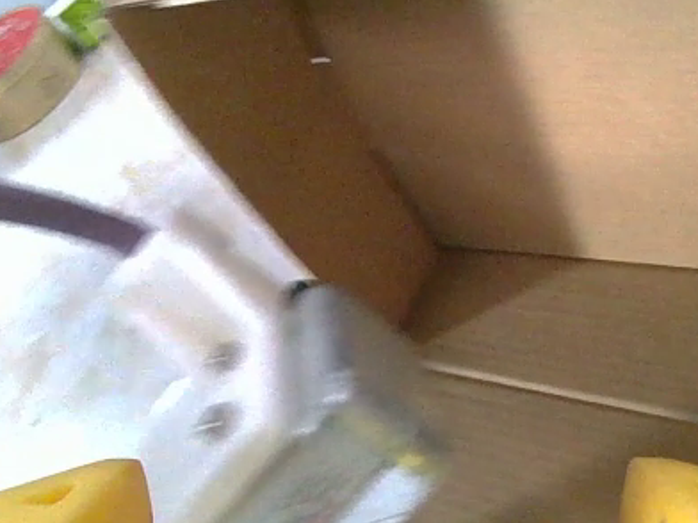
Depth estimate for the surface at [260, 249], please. Roughly 0.318 m from the viewpoint.
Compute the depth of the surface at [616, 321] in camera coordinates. 0.222 m or so.
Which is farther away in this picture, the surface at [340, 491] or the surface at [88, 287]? The surface at [88, 287] is the farther one.
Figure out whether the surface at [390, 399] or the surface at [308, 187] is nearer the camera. The surface at [390, 399].
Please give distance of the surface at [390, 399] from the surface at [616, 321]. I'd say 0.141 m.
